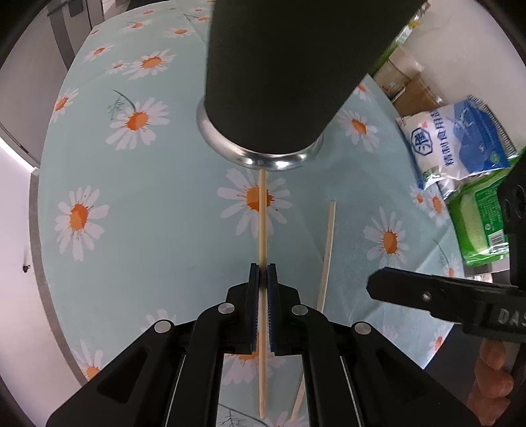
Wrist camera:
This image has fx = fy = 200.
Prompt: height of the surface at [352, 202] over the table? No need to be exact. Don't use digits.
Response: Zero centimetres.

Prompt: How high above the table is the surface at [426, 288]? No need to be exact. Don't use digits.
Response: Seven centimetres.

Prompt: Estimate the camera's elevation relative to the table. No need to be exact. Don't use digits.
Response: Fourteen centimetres.

